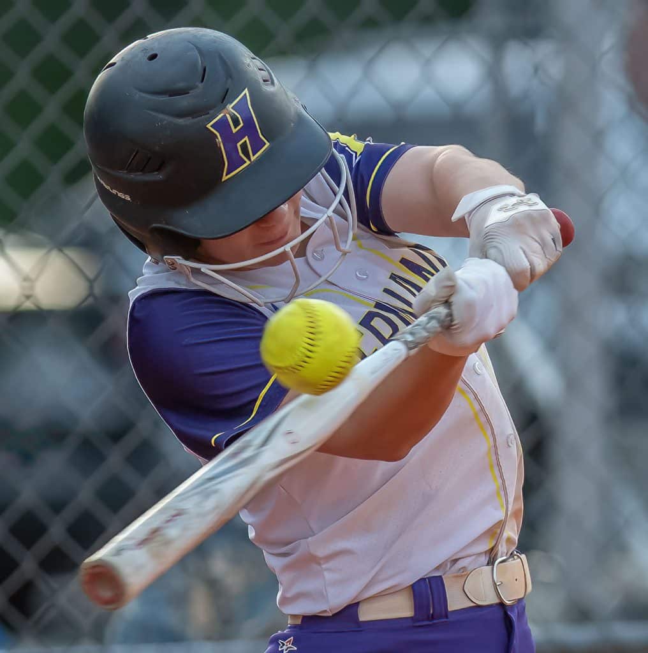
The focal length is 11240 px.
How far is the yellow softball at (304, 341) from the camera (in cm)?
1368.1
